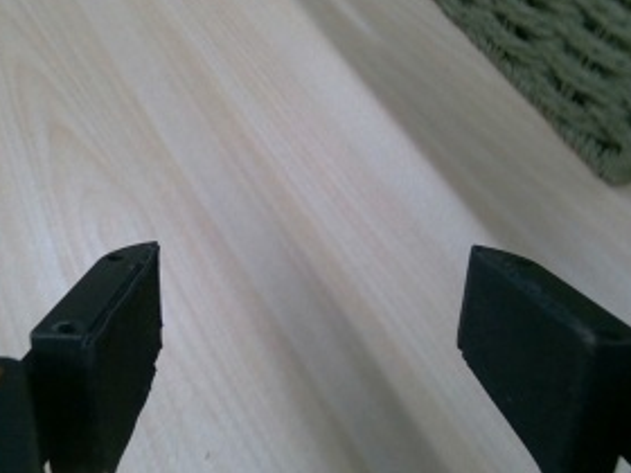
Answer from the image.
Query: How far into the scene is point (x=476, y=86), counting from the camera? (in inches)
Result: Around 7 inches.
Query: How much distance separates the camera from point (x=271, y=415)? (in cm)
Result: Around 15 centimeters.
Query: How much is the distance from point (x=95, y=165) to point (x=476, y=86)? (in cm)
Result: Around 15 centimeters.
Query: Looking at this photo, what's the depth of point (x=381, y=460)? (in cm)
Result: Around 15 centimeters.
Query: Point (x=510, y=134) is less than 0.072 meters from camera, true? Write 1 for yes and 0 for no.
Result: 0
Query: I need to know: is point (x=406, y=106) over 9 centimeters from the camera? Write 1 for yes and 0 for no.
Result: 1
